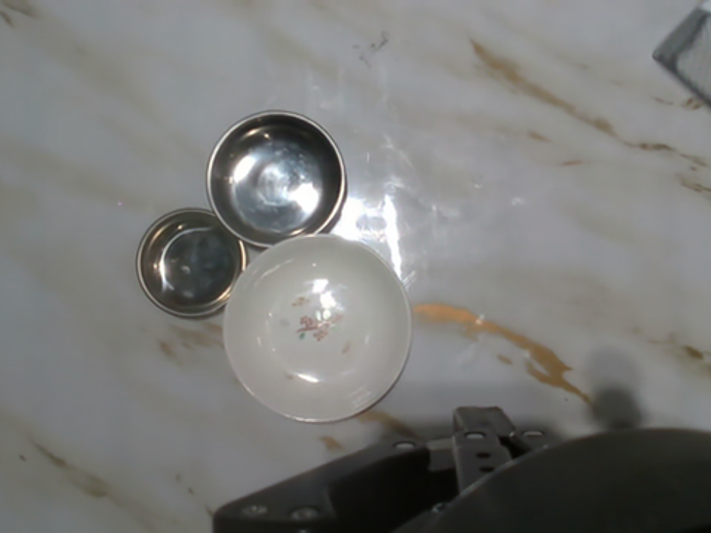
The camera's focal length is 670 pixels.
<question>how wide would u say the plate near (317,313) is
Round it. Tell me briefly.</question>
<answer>Something like 0.10 m.</answer>
